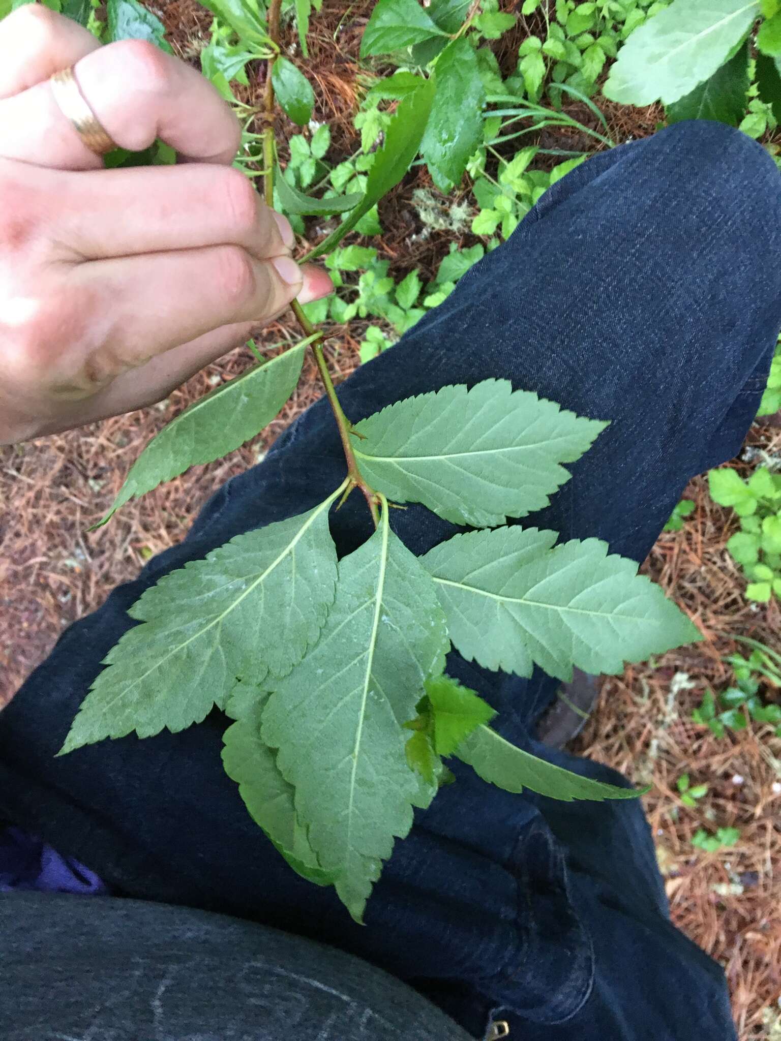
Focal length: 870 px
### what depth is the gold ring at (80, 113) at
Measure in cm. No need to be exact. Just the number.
19

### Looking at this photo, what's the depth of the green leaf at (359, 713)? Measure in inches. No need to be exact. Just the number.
8

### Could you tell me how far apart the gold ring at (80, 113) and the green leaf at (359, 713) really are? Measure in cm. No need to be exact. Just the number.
15

